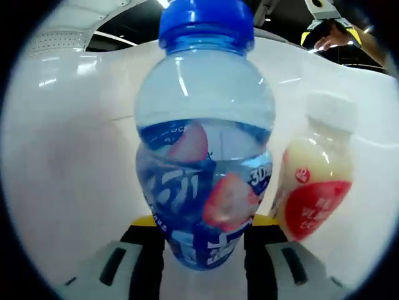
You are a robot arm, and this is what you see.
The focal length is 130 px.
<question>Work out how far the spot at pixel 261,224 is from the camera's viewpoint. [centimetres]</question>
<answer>Maybe 7.9 centimetres.</answer>
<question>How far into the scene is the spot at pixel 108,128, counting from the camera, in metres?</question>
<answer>The spot at pixel 108,128 sits about 0.098 metres away.</answer>
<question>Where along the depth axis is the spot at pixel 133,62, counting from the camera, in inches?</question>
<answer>Roughly 3.6 inches.</answer>
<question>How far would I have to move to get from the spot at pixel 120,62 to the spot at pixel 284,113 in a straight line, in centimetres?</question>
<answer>Just about 16.8 centimetres.</answer>
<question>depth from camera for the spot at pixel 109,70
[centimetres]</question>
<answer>8.3 centimetres, roughly.</answer>
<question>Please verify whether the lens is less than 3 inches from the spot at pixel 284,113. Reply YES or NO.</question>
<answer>NO</answer>
